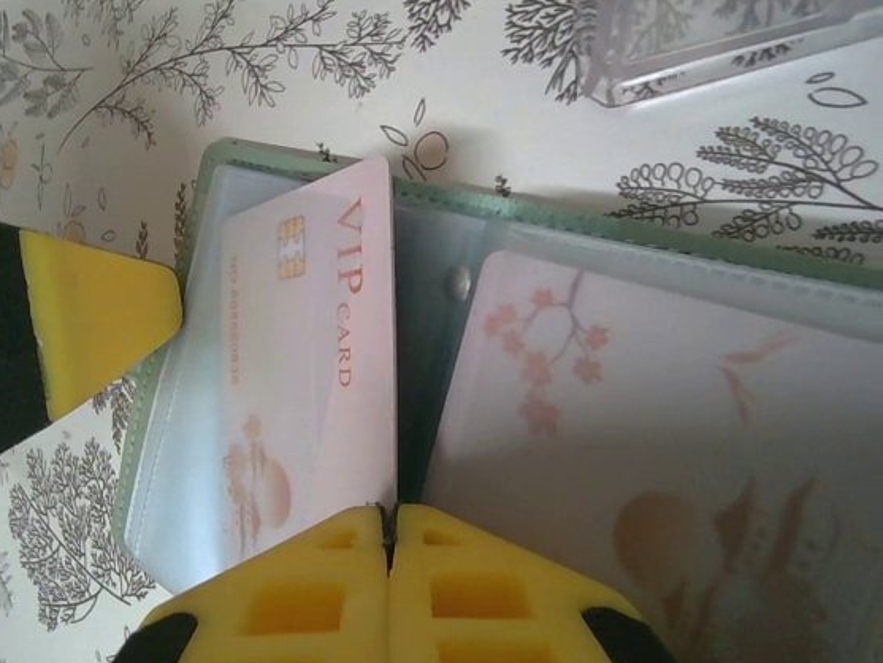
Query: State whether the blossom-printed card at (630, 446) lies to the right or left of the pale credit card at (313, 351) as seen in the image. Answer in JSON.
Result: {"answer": "right"}
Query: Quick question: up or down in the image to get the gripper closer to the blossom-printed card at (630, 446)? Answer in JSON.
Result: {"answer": "up"}
